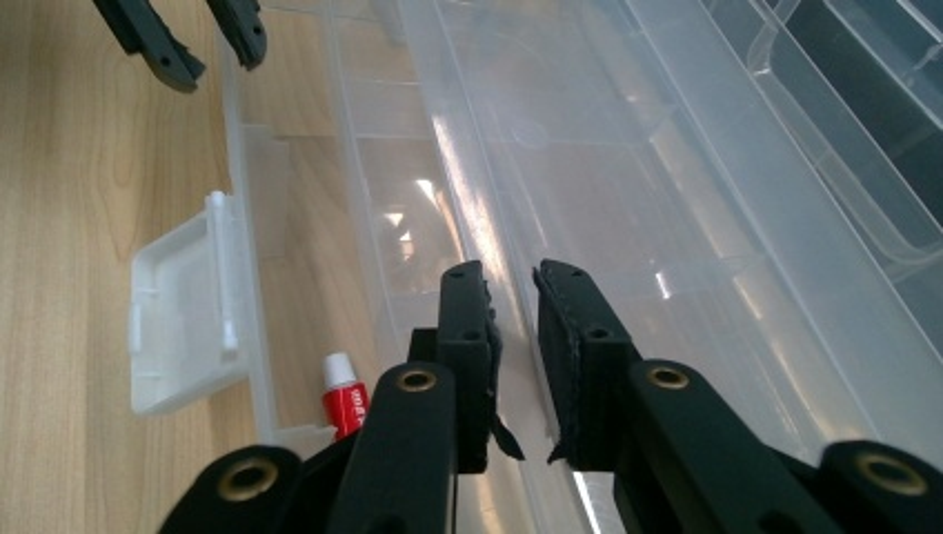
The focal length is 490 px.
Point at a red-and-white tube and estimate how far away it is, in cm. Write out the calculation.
Position in the image: (345, 399)
Opposite edges: (324, 401), (363, 386)
Size in the image = √((363 − 324)² + (401 − 386)²) = 42 px
True size ≈ 1.9 cm
Distance = focal length × true size ÷ size in the image = 490 × 1.9 ÷ 42 = 22.2 cm
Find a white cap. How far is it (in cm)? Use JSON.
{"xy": [339, 370], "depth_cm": 23.4}
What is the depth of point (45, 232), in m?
0.24
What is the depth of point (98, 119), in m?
0.28
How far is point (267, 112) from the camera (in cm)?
32.6
